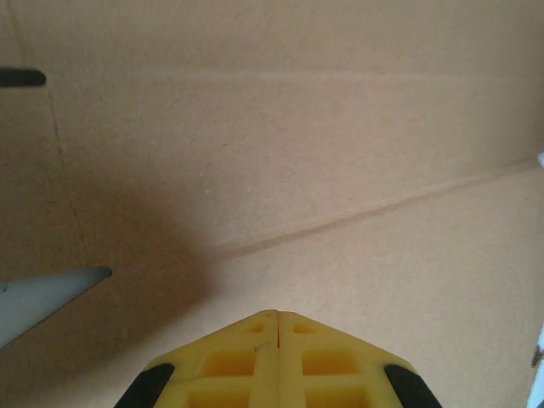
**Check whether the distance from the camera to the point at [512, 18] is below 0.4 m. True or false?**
true

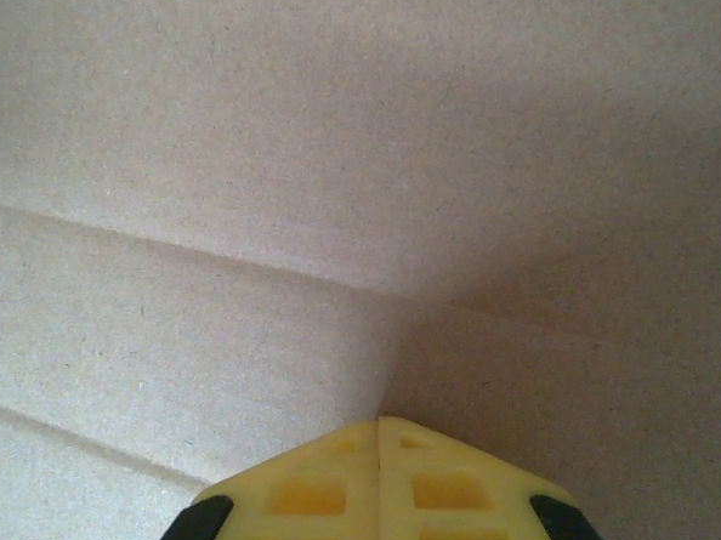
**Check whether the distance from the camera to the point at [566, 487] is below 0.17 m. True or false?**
true

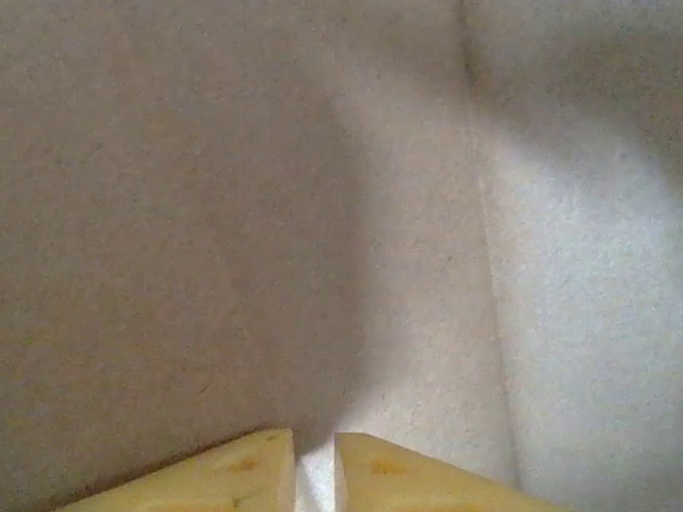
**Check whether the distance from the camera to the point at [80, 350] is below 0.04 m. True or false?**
false

